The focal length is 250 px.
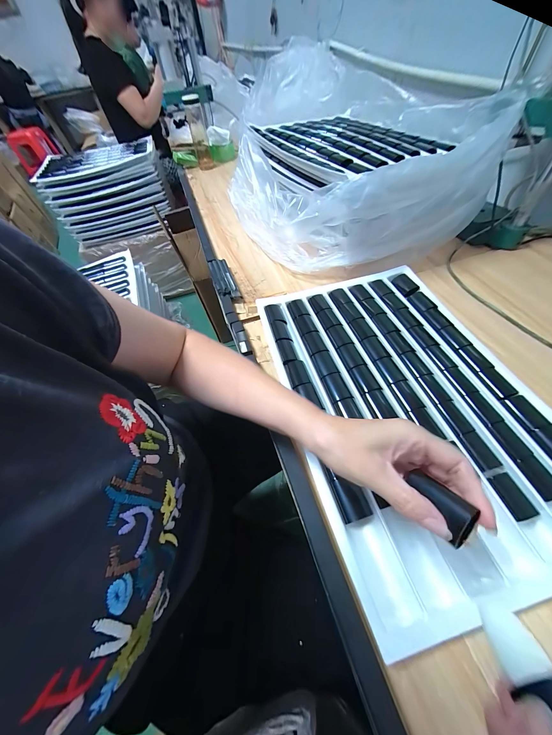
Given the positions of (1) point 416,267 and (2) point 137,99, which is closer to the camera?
(1) point 416,267

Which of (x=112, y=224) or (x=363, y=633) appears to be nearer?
(x=363, y=633)

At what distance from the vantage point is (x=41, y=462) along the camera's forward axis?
0.513 feet

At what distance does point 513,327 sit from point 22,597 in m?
0.669

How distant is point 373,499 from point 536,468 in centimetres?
20.3

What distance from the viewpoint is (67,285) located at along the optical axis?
0.193 metres

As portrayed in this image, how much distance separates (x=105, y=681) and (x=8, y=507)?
0.150 metres

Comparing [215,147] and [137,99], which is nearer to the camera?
[215,147]

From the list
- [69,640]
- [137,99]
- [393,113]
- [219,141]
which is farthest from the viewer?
[137,99]

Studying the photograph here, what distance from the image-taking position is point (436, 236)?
0.525 m

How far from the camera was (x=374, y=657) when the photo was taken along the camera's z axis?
22.3cm

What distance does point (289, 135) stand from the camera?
62.4 cm

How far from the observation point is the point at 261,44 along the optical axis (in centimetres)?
142.0

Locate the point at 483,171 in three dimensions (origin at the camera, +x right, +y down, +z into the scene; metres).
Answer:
(0.384, -0.364, 0.457)

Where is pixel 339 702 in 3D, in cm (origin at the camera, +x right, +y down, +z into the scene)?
(8.2, 42.8, 31.5)

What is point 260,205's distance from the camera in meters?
0.651

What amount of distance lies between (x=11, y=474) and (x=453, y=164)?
68.6cm

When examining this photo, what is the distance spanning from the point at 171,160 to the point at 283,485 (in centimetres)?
177.8

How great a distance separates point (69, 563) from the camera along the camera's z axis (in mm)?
153

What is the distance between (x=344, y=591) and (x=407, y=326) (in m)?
0.391

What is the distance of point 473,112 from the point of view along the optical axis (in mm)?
506

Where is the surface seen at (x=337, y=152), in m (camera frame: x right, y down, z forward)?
(0.128, -0.447, 0.512)

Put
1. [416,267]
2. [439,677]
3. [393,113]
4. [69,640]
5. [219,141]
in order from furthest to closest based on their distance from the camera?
[219,141] → [393,113] → [416,267] → [439,677] → [69,640]
